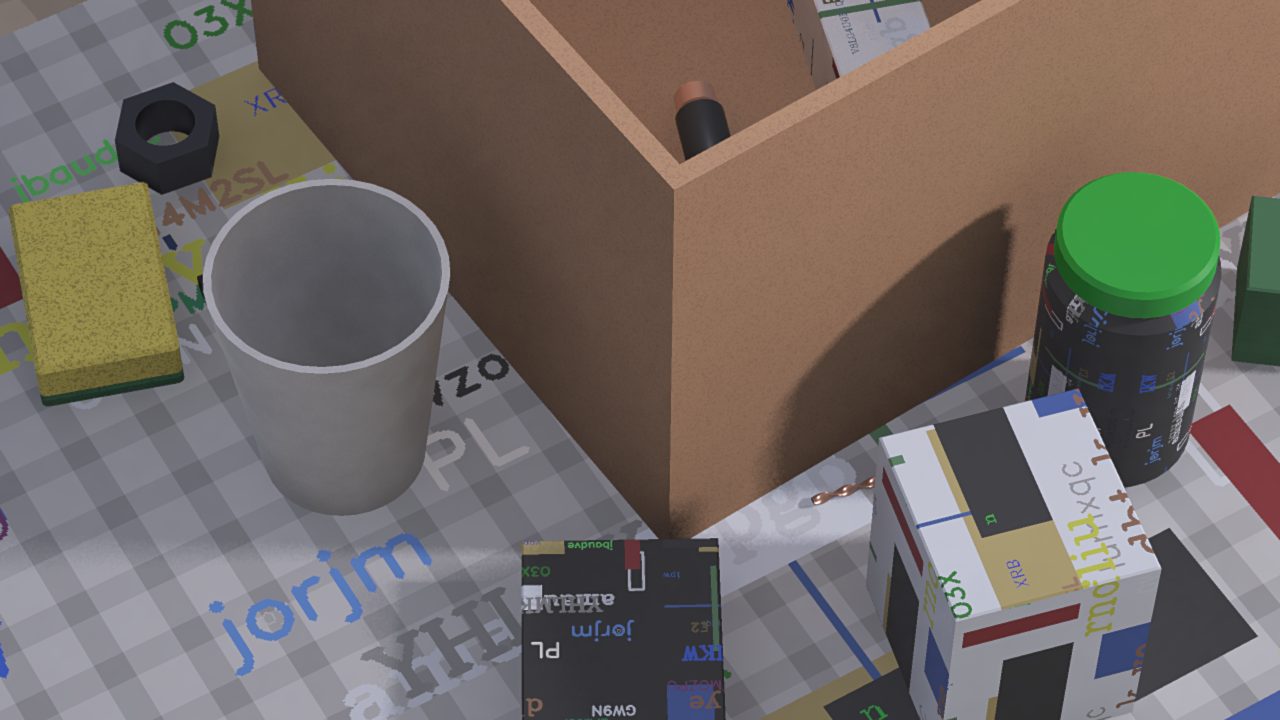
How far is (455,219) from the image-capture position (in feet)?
4.901

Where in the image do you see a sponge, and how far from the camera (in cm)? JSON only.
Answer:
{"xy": [95, 294], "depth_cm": 151.1}

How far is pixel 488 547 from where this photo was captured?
1469 millimetres

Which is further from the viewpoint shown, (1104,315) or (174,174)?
(174,174)

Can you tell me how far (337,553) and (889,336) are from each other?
228mm

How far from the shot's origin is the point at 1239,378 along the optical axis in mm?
1518

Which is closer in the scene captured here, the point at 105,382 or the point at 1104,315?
the point at 1104,315

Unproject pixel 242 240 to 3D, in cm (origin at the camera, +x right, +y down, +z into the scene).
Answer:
(-14.9, -4.5, 143.0)

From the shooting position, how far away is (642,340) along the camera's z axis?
138.4 centimetres

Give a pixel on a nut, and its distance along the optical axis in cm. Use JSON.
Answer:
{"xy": [161, 118], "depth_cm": 158.6}

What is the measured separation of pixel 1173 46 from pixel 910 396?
176 mm

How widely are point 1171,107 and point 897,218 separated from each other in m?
0.138

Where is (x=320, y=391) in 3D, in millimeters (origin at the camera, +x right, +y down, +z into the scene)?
(-117, 12, 1392)

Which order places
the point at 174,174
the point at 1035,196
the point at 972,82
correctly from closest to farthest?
1. the point at 972,82
2. the point at 1035,196
3. the point at 174,174

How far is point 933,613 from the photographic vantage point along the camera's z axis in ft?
4.470

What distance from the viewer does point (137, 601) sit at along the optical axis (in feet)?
4.769

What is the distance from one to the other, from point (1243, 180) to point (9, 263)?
503 millimetres

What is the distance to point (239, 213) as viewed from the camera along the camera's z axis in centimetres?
142.4

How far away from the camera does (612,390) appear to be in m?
1.436
